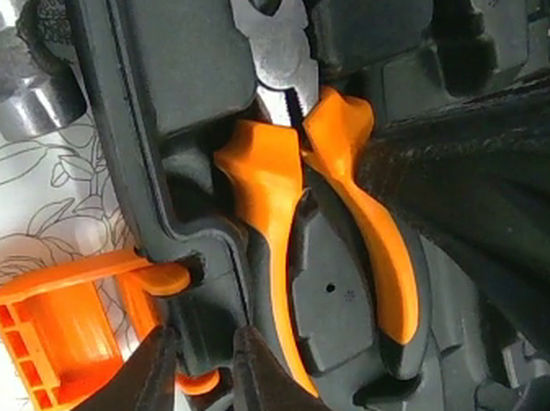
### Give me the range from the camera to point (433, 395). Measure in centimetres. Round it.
21 centimetres.

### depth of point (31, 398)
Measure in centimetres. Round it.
15 centimetres.

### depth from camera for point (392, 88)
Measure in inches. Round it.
7 inches.

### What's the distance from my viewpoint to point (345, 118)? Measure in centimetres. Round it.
16 centimetres.

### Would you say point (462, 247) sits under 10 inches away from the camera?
Yes.

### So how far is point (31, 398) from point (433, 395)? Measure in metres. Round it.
0.13 metres.

